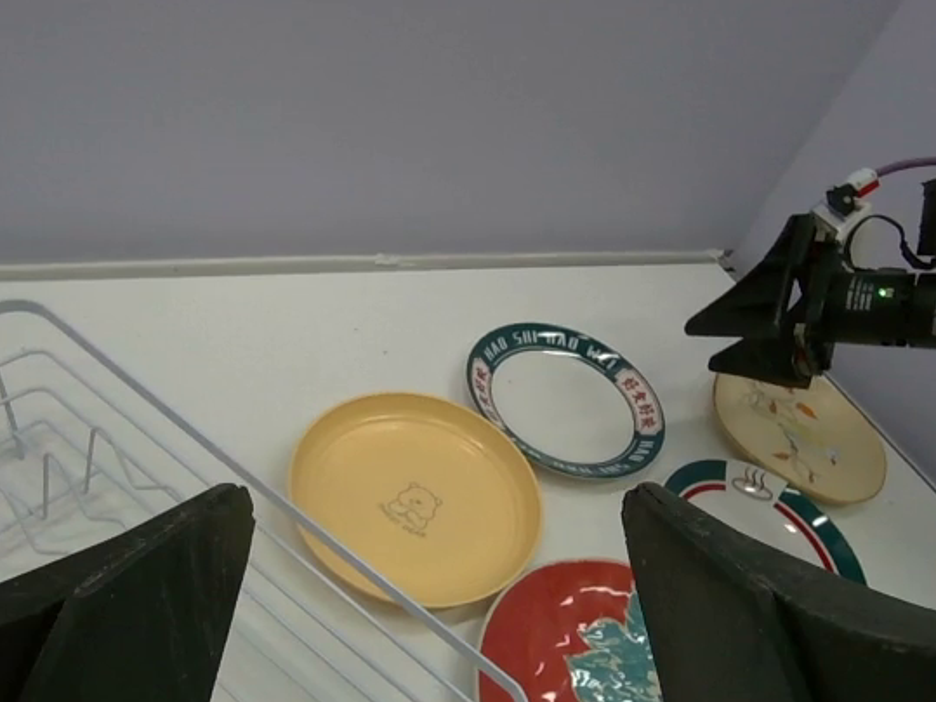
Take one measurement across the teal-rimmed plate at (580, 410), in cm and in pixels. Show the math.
Real span ≈ 19.8 cm
Edge pixels: (496, 330), (641, 469)
Span in pixels = sqrt((641 - 496)^2 + (469 - 330)^2) = 201 px
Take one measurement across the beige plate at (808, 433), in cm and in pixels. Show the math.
Real span ≈ 19.8 cm
Edge pixels: (717, 376), (884, 479)
Span in pixels = sqrt((884 - 717)^2 + (479 - 376)^2) = 196 px
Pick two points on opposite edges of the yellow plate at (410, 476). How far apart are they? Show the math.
Real span ≈ 19.7 cm
Edge pixels: (327, 414), (524, 568)
Span in pixels = sqrt((524 - 327)^2 + (568 - 414)^2) = 250 px
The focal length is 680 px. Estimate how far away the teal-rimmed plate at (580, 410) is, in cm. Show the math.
Distance from the camera = focal length * real span / span in pixels = 680 * 19.8 / 201 = 67.0 cm
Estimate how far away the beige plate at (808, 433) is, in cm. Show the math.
Distance from the camera = focal length * real span / span in pixels = 680 * 19.8 / 196 = 68.7 cm
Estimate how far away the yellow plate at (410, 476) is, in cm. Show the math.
Distance from the camera = focal length * real span / span in pixels = 680 * 19.7 / 250 = 53.6 cm
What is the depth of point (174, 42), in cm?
52.0
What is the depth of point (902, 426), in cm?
81.1
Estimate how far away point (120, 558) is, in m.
0.097
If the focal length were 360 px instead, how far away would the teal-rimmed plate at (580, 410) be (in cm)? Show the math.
Distance from the camera = focal length * real span / span in pixels = 360 * 19.8 / 201 = 35.5 cm
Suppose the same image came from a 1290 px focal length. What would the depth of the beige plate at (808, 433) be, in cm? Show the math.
Distance from the camera = focal length * real span / span in pixels = 1290 * 19.8 / 196 = 130.3 cm
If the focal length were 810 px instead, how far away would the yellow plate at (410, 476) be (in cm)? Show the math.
Distance from the camera = focal length * real span / span in pixels = 810 * 19.7 / 250 = 63.8 cm
